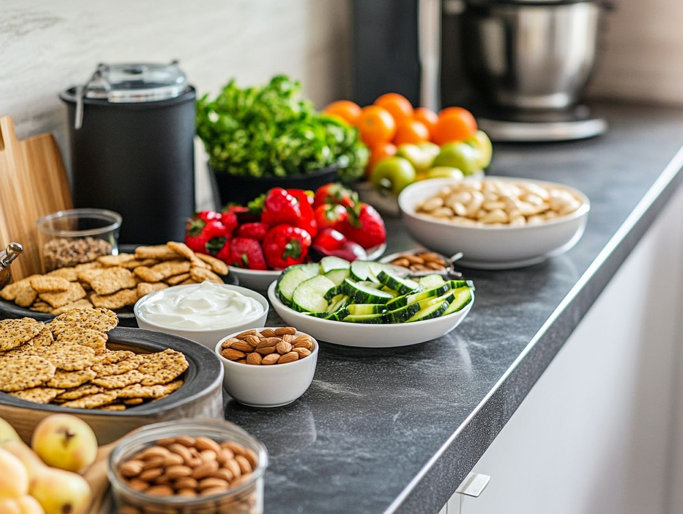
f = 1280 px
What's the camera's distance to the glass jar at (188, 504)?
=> The image puts the glass jar at (188, 504) at a depth of 0.93 m.
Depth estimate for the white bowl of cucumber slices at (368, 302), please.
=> The white bowl of cucumber slices at (368, 302) sits 1.24 m from the camera.
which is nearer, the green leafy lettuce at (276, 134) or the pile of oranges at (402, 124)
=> From the camera's viewpoint, the closer of the green leafy lettuce at (276, 134) and the pile of oranges at (402, 124) is the green leafy lettuce.
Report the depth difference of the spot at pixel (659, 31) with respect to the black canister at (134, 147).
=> From the viewpoint, the spot at pixel (659, 31) is farther than the black canister at (134, 147) by approximately 0.88 m.
